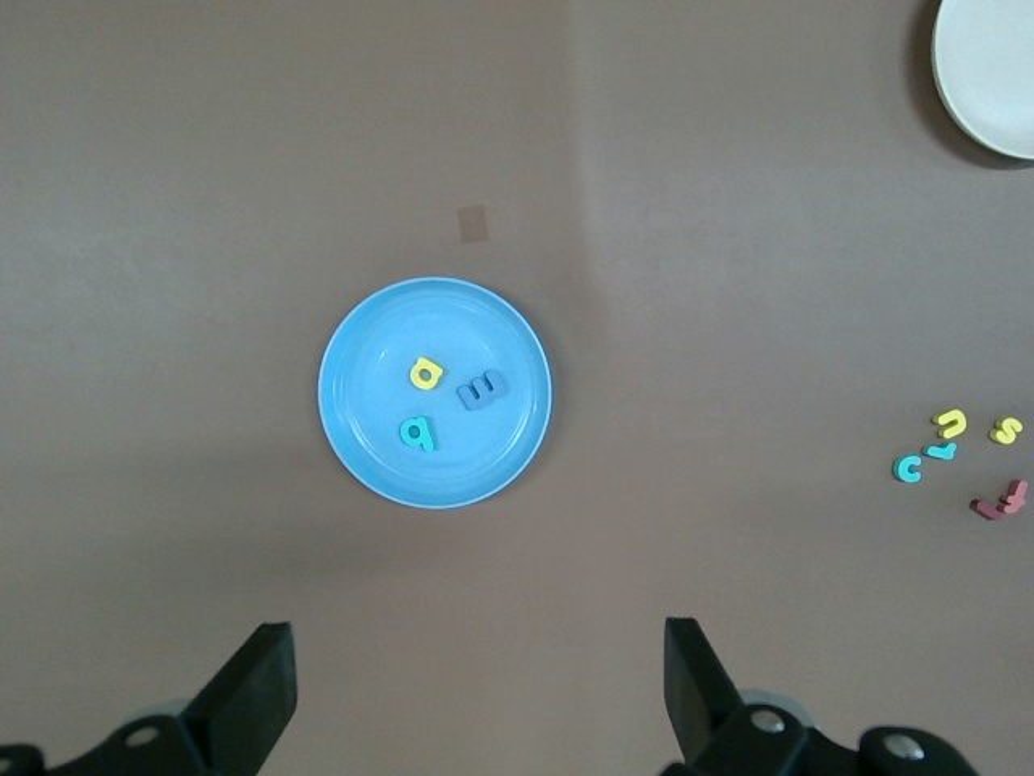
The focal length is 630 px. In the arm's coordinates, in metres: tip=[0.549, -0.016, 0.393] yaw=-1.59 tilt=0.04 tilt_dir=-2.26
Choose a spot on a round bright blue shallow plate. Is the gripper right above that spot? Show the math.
Round bright blue shallow plate: at (449, 322)
Where the gripper would land: (497, 415)
Offset right in the picture ≈ -0.039 m
Offset up in the picture ≈ 0.082 m
Picture right, in the arm's axes = (cos(yaw), sin(yaw)) = (cos(-1.59), sin(-1.59)) = (-0.019, -1.000)
Picture up, in the arm's axes = (-sin(yaw), cos(yaw)) = (1.000, -0.019)
Move = offset right × picture right + offset up × picture up = -0.039 × (-0.019, -1.000) + 0.082 × (1.000, -0.019) = (0.083, 0.037) m
Goal = tip + move = (0.549, -0.016) + (0.083, 0.037) = (0.632, 0.021) m
Distance to move = √(0.083² + 0.037²) = 0.091 m
Lined up (within 0.02 m)? 0.091 ≥ 0.02, so no
